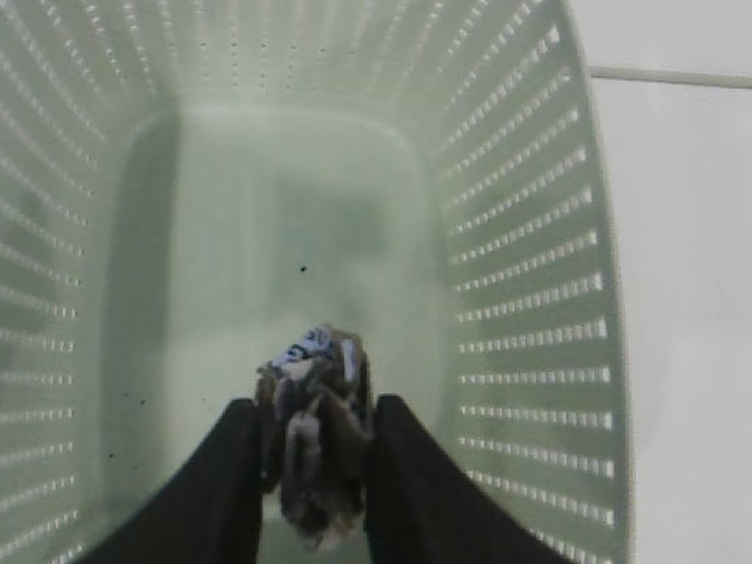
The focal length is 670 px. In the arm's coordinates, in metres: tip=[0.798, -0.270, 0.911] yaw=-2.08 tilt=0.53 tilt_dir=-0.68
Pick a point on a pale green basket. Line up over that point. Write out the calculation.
Pale green basket: pixel (3, 317)
Spot straight below the gripper: (311, 416)
Offset right in the image ~ -0.073 m
Offset up in the image ~ 0.020 m
Image right, in the arm's axes = (cos(yaw), sin(yaw)) = (cos(-2.08), sin(-2.08)) = (-0.487, -0.873)
Image up, in the arm's axes = (-sin(yaw), cos(yaw)) = (0.873, -0.487)
Move = offset right * image right + offset up * image up = -0.073 * (-0.487, -0.873) + 0.020 * (0.873, -0.487) = (0.053, 0.054) m
Target = tip + move = (0.798, -0.270) + (0.053, 0.054) = (0.851, -0.216) m
Length of the move = sqrt(0.053**2 + 0.054**2) = 0.076 m
Lined up before the move (within 0.02 m)? 0.076 >= 0.02, so no
